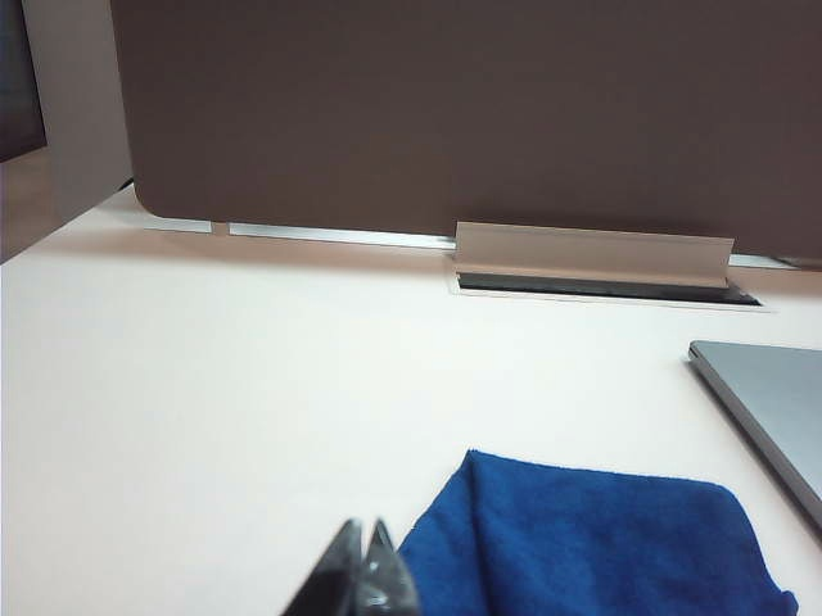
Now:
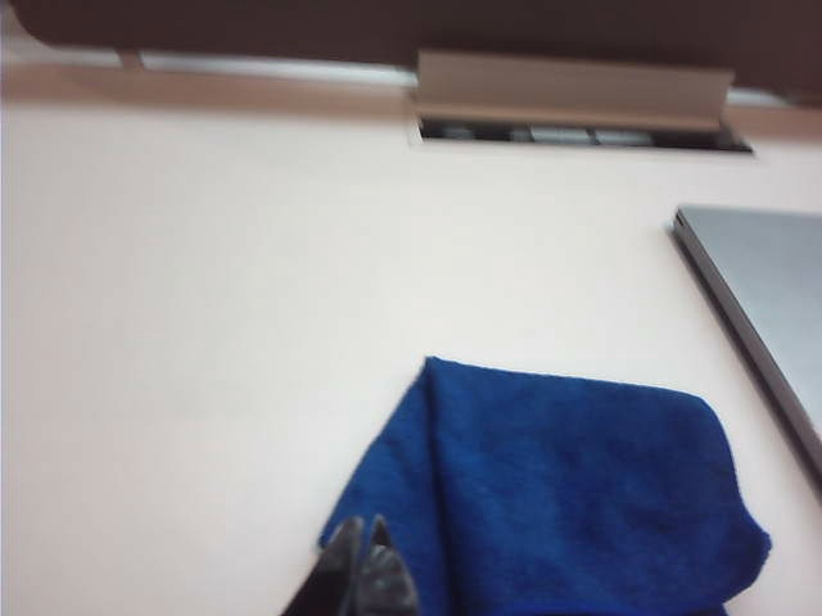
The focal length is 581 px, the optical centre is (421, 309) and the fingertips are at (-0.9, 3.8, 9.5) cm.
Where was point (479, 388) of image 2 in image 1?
[517, 475]
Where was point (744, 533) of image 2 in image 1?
[773, 604]
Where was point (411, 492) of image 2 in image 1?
[457, 559]
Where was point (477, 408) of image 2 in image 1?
[515, 491]
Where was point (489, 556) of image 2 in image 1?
[530, 605]
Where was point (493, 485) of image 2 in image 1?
[532, 553]
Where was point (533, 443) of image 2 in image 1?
[569, 524]
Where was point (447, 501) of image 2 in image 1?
[490, 564]
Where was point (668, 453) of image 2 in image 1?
[694, 530]
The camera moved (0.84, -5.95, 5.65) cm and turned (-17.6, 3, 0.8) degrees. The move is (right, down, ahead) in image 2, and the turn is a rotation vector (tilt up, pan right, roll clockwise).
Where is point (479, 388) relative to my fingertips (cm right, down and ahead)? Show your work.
Match in image 1: (517, 475)
Lens distortion: small
Corrected for the turn = (517, 475) rotated by (17.6, -3, -0.8) degrees = (484, 291)
Shift in y = 291 - 388 = -97 px
Pixels from centre = 291 - 309 = -18 px
Depth = (focal length * move down - pixels from centre * move ahead) / shift = (581 * (-5.95) - (-18) * 5.65) / (-97) = (-3456.95 - (-101.7)) / (-97) = -3355.25 / (-97) = 34.6 cm
Right of the camera = (x - centre x) * depth / focal length = (479 - 421) * 34.6 / 581 = 3.5 cm
Down from the camera = (y - centre y) * depth / focal length = (388 - 309) * 34.6 / 581 = 4.7 cm
Offset = (right, down, depth) - fingertips = (3.5, 4.7, 34.6) - (-0.9, 3.8, 9.5) = (4.4, 0.9, 25.1) cm
Would the fingertips close on that exact spot? no
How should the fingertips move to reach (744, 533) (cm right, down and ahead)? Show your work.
Match in image 1: (773, 604)
Lens distortion: small
Corrected for the turn = (773, 604) rotated by (17.6, -3, -0.8) degrees = (705, 395)
Shift in y = 395 - 533 = -138 px
Pixels from centre = 395 - 309 = 86 px
Depth = (focal length * move down - pixels from centre * move ahead) / shift = (581 * (-5.95) - 86 * 5.65) / (-138) = (-3456.95 - 485.9) / (-138) = -3942.85 / (-138) = 28.6 cm
Right of the camera: about 15.7 cm
Down from the camera: about 10.9 cm
Offset = (right, down, depth) - fingertips = (15.7, 10.9, 28.6) - (-0.9, 3.8, 9.5) = (16.6, 7.1, 19.1) cm
Would the fingertips close on that exact spot? no
